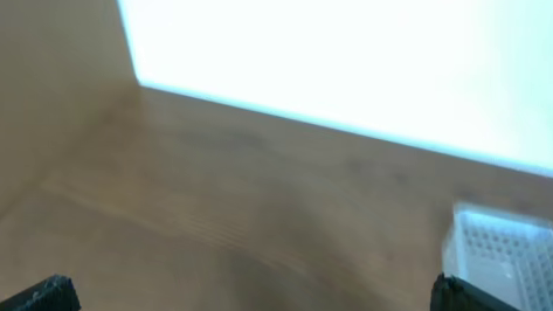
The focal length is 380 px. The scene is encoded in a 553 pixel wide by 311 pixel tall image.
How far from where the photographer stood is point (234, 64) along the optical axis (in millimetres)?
778

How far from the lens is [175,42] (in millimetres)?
782

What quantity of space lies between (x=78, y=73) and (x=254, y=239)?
46.3 cm

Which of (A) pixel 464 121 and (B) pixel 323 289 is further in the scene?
(A) pixel 464 121

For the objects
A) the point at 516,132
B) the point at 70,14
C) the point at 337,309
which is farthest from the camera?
the point at 516,132

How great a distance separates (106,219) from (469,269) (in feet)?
1.849

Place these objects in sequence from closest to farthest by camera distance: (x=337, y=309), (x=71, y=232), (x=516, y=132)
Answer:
1. (x=337, y=309)
2. (x=71, y=232)
3. (x=516, y=132)

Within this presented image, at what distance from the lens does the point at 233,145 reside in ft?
2.444

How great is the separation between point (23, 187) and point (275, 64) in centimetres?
51.4

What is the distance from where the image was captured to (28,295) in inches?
2.97

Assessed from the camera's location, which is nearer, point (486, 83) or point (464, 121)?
point (486, 83)

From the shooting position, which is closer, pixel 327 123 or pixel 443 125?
pixel 443 125

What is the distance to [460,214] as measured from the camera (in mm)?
539

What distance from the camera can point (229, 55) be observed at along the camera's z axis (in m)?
0.766

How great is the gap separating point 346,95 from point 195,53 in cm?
32.0

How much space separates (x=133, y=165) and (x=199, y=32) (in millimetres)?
292

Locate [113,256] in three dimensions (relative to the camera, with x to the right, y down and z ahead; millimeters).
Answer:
(-246, 153, 555)

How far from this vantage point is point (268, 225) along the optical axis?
2.006 ft

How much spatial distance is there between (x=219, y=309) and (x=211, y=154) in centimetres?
30.5

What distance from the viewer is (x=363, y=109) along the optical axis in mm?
765

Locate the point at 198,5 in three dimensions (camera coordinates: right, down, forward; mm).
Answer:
(-149, -284, 713)

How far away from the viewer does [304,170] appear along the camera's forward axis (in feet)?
2.315

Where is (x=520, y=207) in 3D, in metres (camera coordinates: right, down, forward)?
(0.412, 0.088, 0.666)
